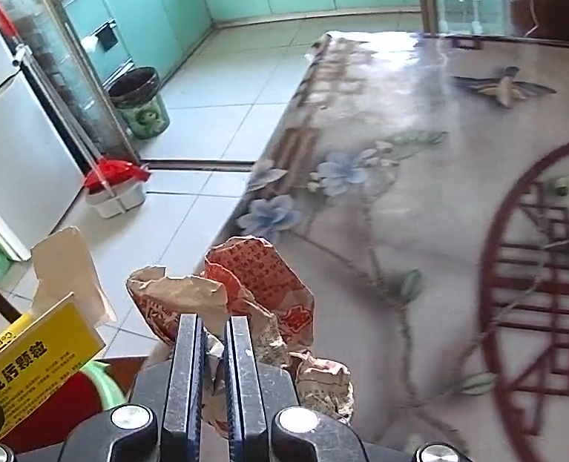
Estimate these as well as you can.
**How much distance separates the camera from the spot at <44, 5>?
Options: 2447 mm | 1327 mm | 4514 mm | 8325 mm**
1327 mm

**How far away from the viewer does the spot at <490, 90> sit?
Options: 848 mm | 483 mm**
483 mm

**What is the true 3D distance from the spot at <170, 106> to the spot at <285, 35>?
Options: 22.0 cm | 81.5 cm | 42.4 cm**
81.5 cm

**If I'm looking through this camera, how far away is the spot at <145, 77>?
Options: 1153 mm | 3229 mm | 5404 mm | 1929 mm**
1929 mm

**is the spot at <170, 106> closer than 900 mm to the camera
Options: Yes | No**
No

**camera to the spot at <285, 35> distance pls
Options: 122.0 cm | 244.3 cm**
244.3 cm

